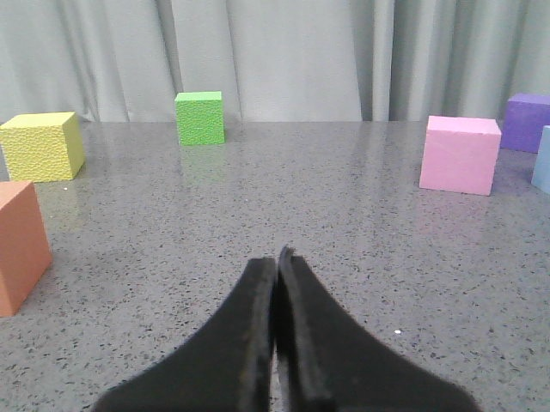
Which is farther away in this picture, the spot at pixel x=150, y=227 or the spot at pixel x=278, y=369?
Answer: The spot at pixel x=150, y=227
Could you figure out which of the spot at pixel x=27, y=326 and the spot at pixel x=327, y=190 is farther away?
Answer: The spot at pixel x=327, y=190
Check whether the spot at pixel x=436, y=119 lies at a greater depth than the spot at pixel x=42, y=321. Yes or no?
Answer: Yes
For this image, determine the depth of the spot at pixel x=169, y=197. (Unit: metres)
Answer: Approximately 0.405 m
